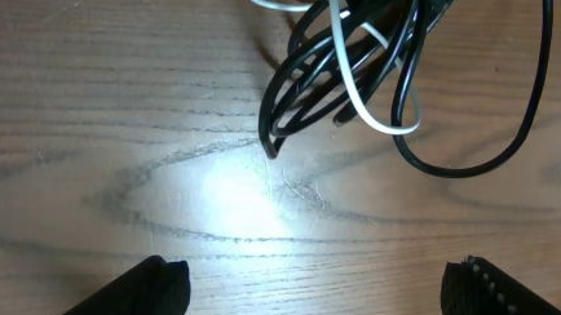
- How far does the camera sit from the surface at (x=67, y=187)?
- 244 mm
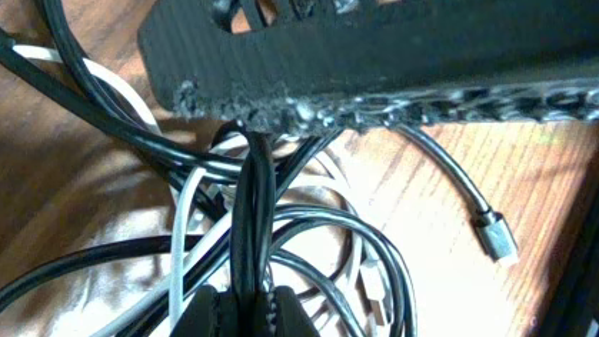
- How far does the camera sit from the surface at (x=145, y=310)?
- 126 mm
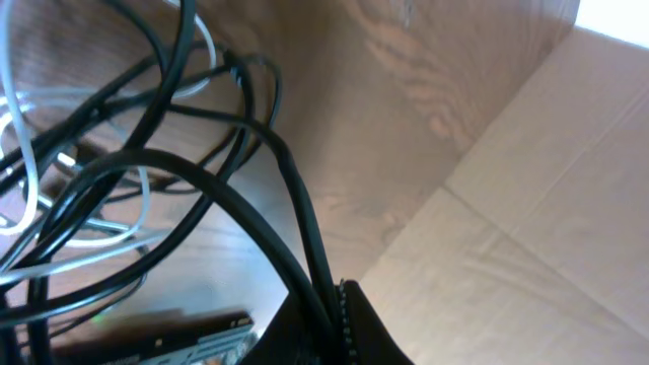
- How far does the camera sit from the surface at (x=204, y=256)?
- 344 mm
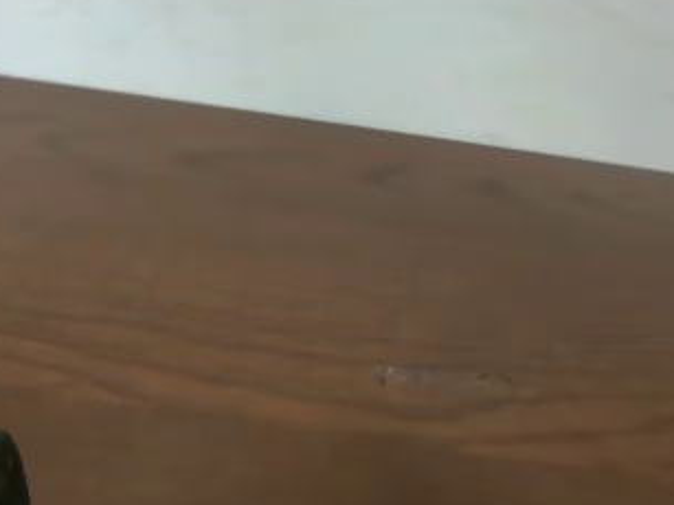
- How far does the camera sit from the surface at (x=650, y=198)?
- 558 mm
